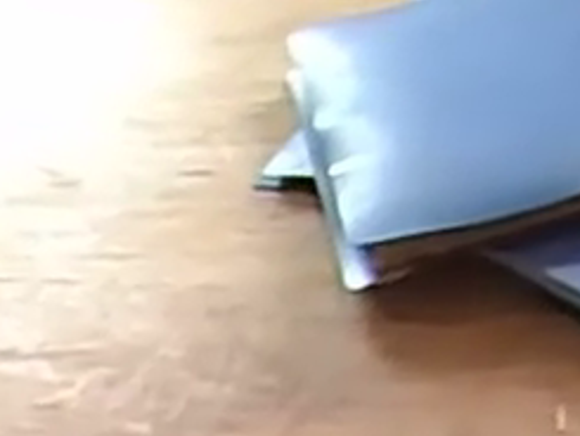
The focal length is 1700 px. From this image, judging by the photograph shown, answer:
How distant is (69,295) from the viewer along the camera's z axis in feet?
2.835

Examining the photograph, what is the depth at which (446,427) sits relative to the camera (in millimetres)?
708

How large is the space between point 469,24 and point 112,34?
32.1cm

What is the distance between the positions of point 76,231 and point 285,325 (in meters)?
0.173

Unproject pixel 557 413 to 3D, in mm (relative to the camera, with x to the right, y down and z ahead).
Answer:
(112, 82, 702)

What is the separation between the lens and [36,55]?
3.891 ft

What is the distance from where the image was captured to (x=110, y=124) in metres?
1.047

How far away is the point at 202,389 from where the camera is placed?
2.507 feet

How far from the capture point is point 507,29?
3.130 ft

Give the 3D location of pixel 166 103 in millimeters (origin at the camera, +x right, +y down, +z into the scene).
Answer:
(-75, -70, 1051)

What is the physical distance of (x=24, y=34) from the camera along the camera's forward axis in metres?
1.235

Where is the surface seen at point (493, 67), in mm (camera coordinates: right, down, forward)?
(110, -81, 916)

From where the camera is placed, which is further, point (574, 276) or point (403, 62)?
point (403, 62)

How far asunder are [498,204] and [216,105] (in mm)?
285

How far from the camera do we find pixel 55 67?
115.5cm

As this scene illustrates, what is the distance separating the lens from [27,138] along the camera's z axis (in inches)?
41.22

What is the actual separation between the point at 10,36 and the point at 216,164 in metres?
0.329

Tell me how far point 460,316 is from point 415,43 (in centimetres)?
25.9

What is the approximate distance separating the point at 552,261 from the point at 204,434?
17.8 centimetres
